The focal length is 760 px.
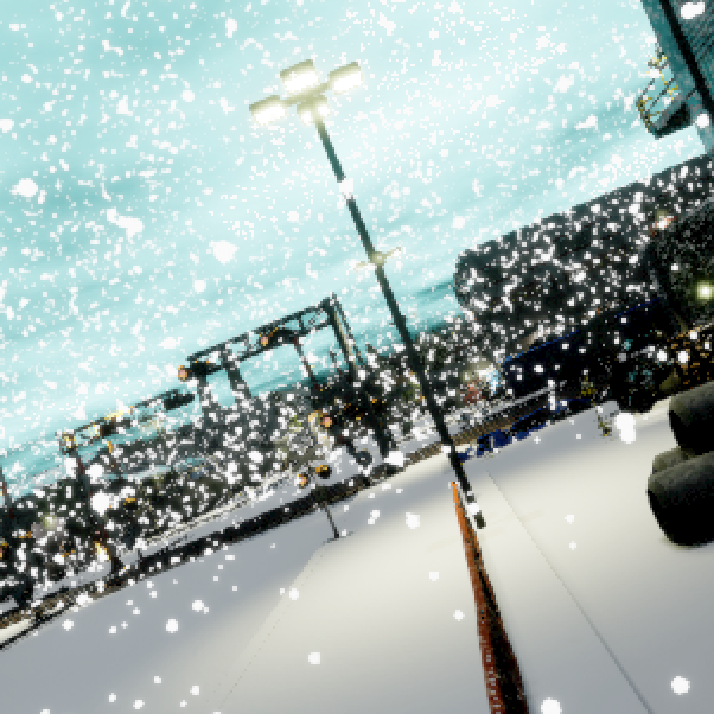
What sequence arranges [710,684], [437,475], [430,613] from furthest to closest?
1. [437,475]
2. [430,613]
3. [710,684]

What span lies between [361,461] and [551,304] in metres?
47.5

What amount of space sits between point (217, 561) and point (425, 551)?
61.8 feet

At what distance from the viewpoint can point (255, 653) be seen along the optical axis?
12.8m

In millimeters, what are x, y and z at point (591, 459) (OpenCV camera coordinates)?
(6043, 2624, 19019)

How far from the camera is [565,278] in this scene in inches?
2999

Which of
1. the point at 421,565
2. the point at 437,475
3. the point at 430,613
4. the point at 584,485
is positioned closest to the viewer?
the point at 430,613

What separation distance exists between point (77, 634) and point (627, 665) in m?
24.3

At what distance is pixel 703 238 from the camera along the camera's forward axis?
2152cm

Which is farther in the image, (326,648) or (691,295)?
(691,295)

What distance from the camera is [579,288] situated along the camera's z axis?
76.0 meters

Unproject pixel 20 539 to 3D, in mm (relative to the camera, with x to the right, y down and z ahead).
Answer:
(-15220, 8374, 35598)

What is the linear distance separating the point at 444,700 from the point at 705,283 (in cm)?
1873

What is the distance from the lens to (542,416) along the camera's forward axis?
3305 centimetres

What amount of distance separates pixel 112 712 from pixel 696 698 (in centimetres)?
1138

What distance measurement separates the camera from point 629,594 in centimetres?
888

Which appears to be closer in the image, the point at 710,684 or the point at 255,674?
the point at 710,684

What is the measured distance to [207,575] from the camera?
28646 millimetres

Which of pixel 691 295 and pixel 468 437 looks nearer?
pixel 691 295

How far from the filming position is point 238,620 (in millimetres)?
17758

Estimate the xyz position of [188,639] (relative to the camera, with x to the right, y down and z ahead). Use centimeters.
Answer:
(-386, 660, 1795)

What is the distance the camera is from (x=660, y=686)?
645 centimetres

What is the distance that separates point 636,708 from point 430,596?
606 cm
